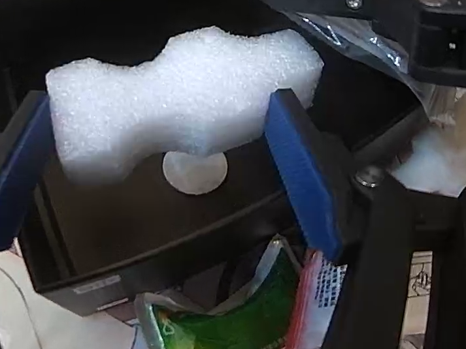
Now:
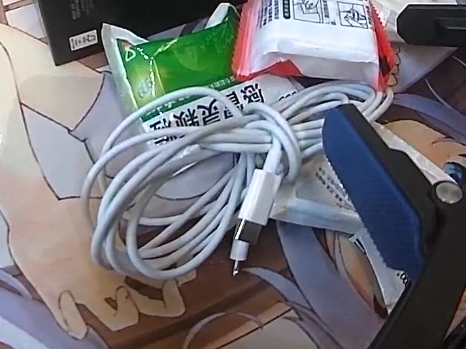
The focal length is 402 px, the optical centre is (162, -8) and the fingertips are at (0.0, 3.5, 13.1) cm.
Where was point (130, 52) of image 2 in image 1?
[168, 326]
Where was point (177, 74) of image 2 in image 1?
[220, 345]
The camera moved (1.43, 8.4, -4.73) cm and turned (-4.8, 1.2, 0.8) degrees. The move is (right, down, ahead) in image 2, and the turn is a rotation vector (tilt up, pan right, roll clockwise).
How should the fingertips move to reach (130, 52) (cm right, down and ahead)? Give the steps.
In image 1: (168, 326)
Lens distortion: too large to triangulate
Depth by eye ≈ 16.2 cm
Right of the camera = (x - centre x) * depth / focal length = (130 - 162) * 16.2 / 402 = -1.3 cm
Down from the camera = (y - centre y) * depth / focal length = (52 - (-8)) * 16.2 / 402 = 2.4 cm
From the fingertips = (right, down, depth) - fingertips = (-1.3, 2.4, 16.2) - (0.0, 3.5, 13.1) = (-1.3, -1.1, 3.1) cm
Between the fingers? no
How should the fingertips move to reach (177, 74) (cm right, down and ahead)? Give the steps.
In image 1: (220, 345)
Lens distortion: too large to triangulate
Depth by eye ≈ 15.6 cm
Right of the camera = (x - centre x) * depth / focal length = (177 - 162) * 15.6 / 402 = 0.6 cm
Down from the camera = (y - centre y) * depth / focal length = (74 - (-8)) * 15.6 / 402 = 3.2 cm
From the fingertips = (right, down, depth) - fingertips = (0.6, 3.2, 15.6) - (0.0, 3.5, 13.1) = (0.6, -0.3, 2.5) cm
Between the fingers? no
